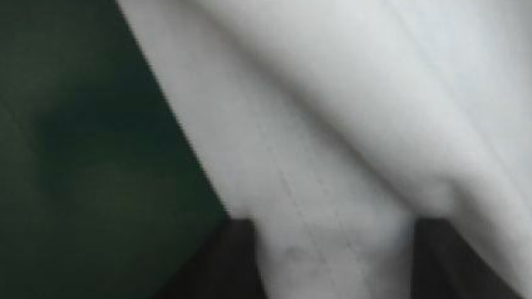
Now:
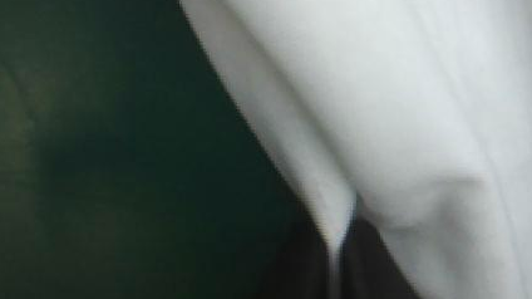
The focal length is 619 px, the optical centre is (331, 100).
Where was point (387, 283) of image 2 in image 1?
on the gripper
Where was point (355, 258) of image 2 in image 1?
on the gripper
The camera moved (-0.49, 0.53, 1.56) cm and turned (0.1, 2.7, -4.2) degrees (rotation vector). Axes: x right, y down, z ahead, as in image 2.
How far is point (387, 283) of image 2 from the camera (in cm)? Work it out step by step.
Same point in image 1: it moves with the camera, so can't triangulate
Estimated depth ≈ 9.1 cm
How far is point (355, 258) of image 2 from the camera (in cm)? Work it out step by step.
Same point in image 1: it moves with the camera, so can't triangulate
Estimated depth ≈ 9.9 cm
